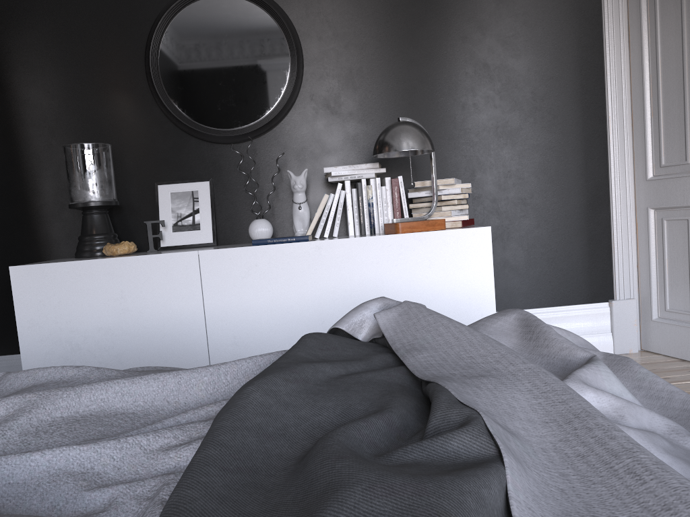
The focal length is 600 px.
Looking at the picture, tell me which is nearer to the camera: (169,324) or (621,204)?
(169,324)

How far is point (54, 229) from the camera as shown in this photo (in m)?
3.57

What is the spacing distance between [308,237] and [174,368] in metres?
1.57

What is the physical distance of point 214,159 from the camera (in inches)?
141

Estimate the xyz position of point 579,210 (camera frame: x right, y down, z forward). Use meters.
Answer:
(1.45, -0.37, 3.69)

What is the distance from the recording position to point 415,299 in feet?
9.94

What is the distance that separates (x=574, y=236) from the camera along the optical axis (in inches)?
146

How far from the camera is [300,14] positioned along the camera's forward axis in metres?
3.52

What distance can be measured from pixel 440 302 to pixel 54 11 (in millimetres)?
2764

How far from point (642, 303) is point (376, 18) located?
239 centimetres

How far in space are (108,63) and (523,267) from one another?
278cm

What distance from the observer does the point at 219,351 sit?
301cm

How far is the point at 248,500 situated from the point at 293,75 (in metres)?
3.23

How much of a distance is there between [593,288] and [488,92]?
1.38m

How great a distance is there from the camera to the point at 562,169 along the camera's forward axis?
366 centimetres

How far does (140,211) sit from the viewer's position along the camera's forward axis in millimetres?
3578

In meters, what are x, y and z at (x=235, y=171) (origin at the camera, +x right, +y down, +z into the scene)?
(-0.66, -0.59, 3.58)

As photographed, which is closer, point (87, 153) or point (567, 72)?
point (87, 153)

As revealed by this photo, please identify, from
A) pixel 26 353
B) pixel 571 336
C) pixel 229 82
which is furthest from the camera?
pixel 229 82

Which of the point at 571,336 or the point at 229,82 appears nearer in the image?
the point at 571,336

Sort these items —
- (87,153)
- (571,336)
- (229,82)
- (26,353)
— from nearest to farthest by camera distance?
(571,336) → (26,353) → (87,153) → (229,82)

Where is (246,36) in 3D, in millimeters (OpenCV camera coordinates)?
(-576, -1366, 3489)

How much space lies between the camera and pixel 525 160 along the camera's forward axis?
365cm
